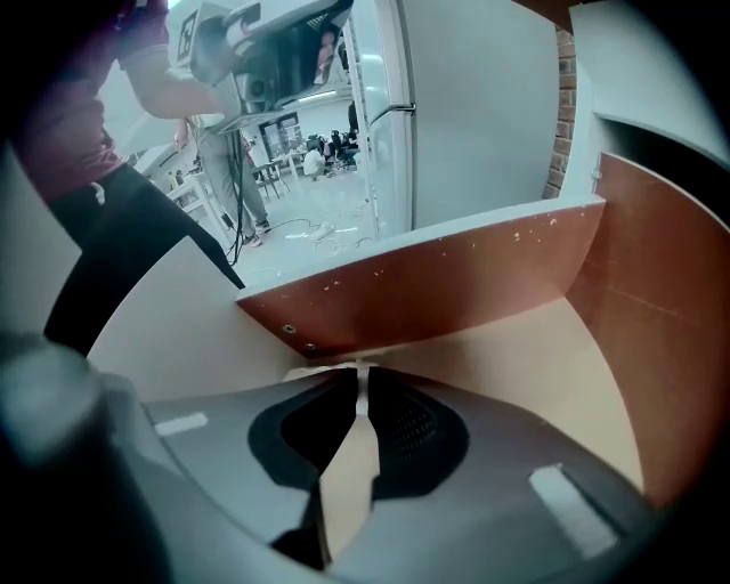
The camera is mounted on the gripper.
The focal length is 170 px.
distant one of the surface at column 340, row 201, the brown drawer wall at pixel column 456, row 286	The surface at column 340, row 201
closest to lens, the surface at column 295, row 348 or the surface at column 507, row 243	The surface at column 507, row 243
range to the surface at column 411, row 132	29.4 cm
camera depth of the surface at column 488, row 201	42.5 cm
